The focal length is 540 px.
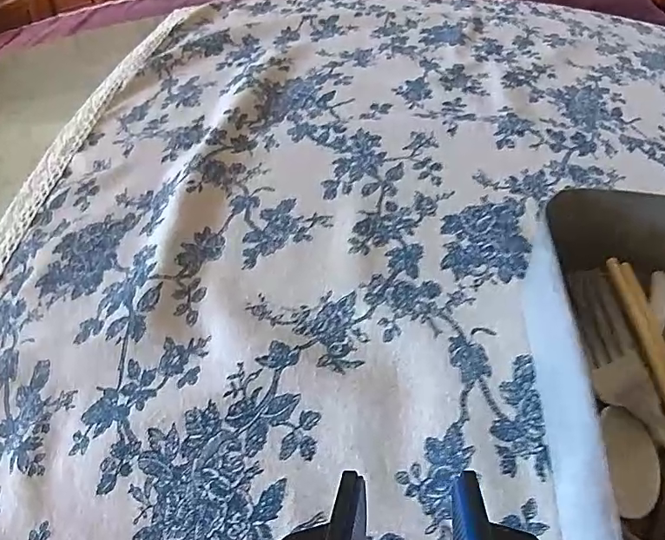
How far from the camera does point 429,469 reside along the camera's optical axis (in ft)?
0.630

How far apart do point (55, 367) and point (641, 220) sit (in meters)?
0.297

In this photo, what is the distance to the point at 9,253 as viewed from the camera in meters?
0.310

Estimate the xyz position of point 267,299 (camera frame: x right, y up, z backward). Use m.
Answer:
(-0.032, -0.014, -0.261)

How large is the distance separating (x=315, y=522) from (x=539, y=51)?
466 mm

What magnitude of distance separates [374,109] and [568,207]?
0.199 metres

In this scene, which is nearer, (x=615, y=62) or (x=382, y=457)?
(x=382, y=457)

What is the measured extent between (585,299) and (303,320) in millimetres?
135

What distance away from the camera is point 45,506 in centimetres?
19.1

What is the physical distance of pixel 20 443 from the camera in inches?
8.39

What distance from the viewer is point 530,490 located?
7.11 inches

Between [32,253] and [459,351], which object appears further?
[32,253]

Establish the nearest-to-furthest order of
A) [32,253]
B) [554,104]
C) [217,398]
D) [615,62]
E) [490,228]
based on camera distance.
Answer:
[217,398], [490,228], [32,253], [554,104], [615,62]

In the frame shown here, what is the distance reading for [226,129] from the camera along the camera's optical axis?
366mm

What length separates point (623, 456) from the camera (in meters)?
0.173

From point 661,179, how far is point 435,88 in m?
0.186

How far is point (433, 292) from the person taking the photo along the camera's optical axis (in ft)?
0.835

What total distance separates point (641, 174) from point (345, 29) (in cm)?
32.9

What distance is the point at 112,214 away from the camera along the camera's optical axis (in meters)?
0.325

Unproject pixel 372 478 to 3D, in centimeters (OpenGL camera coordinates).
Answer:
(1.4, -7.9, -19.1)

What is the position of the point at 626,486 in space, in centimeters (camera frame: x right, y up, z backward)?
(10.7, -7.7, -16.2)

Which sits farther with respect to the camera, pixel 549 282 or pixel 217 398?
pixel 217 398

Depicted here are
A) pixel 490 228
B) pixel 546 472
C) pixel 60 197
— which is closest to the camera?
pixel 546 472
